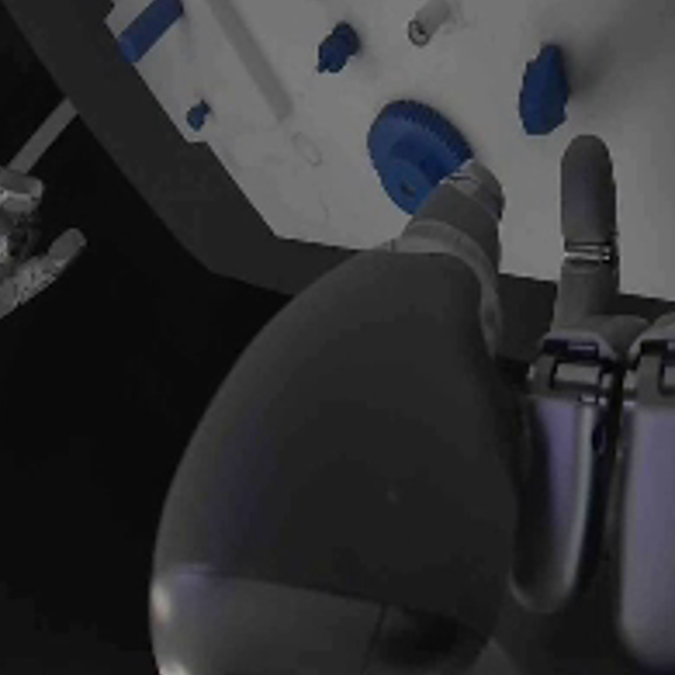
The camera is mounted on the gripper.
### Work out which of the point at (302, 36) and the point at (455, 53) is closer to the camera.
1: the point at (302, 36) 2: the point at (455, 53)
2

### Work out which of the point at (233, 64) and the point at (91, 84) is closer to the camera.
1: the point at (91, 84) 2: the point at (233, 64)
2

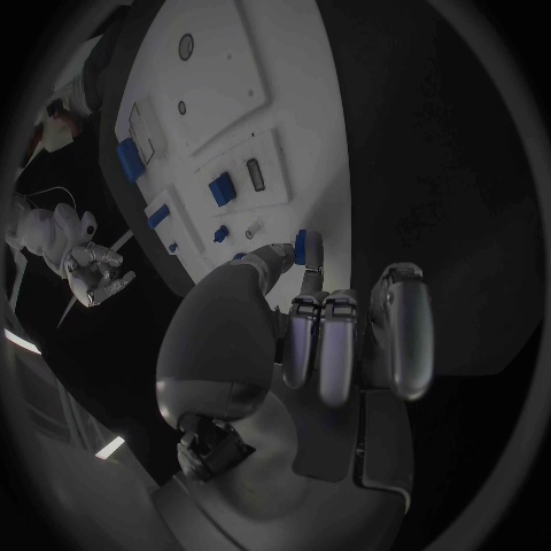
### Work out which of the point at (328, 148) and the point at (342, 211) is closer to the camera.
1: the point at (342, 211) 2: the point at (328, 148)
2

